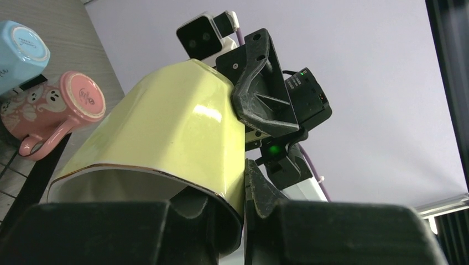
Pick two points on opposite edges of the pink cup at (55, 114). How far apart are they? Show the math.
Real size ≈ 8.2 cm
Edges: (38, 85), (66, 133)
Size in pixels = √((66 - 38)² + (133 - 85)²) = 56 px
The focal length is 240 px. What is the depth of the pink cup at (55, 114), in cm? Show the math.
Depth = focal length × real size / size in pixels = 240 × 8.2 / 56 = 35.1 cm
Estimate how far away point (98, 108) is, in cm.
39.3
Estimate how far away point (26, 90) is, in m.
0.365
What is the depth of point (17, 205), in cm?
32.8
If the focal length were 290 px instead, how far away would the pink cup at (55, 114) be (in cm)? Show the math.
Depth = focal length × real size / size in pixels = 290 × 8.2 / 56 = 42.5 cm
